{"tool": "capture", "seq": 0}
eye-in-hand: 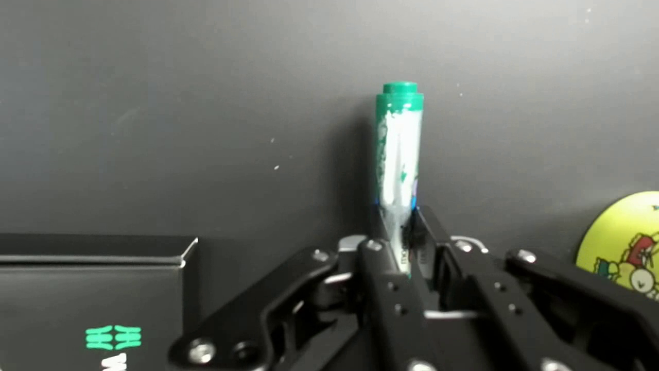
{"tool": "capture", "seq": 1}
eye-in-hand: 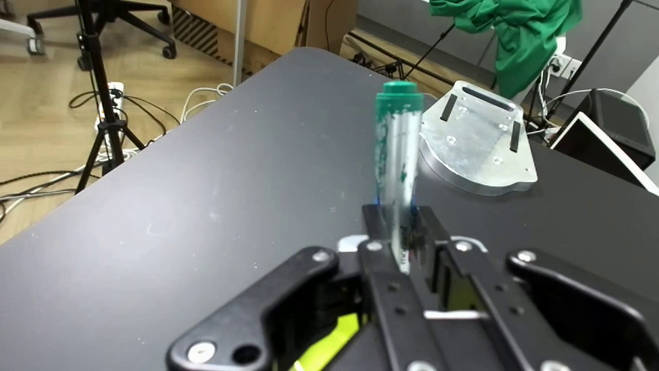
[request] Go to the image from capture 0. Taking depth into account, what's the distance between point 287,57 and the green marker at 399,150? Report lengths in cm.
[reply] 6.9 centimeters
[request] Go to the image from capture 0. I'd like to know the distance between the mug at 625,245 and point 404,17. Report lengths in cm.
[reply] 15.9 centimeters
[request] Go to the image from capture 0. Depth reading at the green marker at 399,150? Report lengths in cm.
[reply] 15.4 centimeters
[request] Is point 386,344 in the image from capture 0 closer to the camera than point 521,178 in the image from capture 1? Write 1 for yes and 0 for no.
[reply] 1
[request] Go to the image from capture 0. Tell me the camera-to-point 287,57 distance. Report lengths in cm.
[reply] 17.4 centimeters
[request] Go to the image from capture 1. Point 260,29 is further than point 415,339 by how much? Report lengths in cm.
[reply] 149.8 centimeters
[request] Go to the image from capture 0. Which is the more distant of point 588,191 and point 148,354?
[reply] Point 588,191
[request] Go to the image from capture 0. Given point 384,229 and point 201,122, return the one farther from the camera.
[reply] Point 201,122
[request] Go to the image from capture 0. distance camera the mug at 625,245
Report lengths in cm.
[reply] 19.1 centimeters
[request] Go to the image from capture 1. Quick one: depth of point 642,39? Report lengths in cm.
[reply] 193.3 centimeters
